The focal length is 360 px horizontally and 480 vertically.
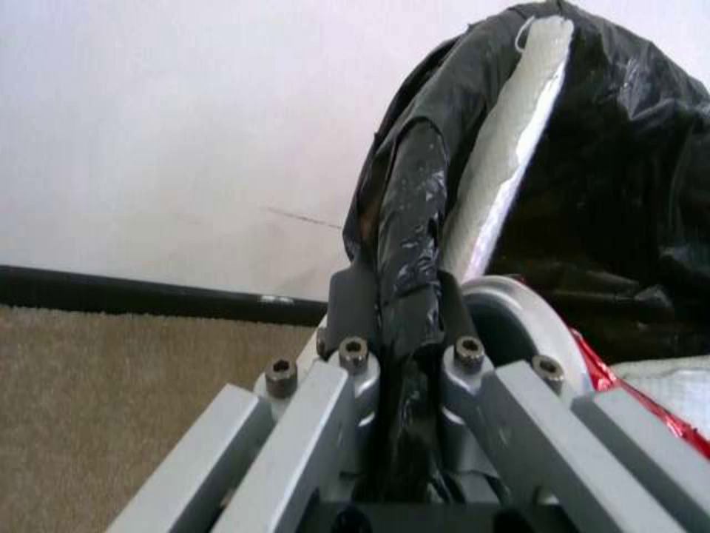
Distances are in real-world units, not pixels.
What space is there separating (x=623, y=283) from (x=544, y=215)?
0.059m

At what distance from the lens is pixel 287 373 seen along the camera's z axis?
87 millimetres

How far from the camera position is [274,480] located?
0.061m

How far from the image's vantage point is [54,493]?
0.384 m

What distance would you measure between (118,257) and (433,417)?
1.554 ft

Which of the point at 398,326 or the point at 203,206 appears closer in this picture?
the point at 398,326

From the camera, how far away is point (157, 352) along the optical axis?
50.1cm

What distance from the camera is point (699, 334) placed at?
7.70 inches

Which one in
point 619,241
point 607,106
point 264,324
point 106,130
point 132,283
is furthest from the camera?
point 264,324

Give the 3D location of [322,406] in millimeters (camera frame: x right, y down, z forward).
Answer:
(-6, 21, 73)

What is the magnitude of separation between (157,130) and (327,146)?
171 millimetres

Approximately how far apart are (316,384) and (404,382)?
0.070 ft

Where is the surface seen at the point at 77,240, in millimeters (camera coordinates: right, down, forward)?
(-316, -21, 409)

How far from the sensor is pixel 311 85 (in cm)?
35.2

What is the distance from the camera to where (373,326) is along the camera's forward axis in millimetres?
95

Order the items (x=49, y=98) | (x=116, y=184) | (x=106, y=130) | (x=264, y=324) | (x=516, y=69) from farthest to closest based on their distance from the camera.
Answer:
(x=264, y=324), (x=116, y=184), (x=106, y=130), (x=49, y=98), (x=516, y=69)

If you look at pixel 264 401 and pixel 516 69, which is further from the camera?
pixel 516 69

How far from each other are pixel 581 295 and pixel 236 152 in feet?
1.081

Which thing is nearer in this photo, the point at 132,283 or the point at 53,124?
the point at 53,124

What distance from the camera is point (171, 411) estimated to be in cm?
48.0

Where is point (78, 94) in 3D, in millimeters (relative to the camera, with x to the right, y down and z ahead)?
(-233, -109, 304)

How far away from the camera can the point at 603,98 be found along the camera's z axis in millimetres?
150
